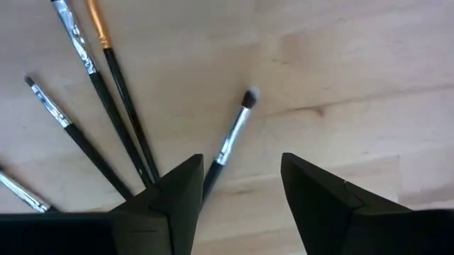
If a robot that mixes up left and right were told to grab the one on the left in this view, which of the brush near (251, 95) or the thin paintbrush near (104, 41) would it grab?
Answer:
the brush
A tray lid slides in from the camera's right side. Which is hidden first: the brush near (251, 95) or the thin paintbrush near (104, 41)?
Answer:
the brush
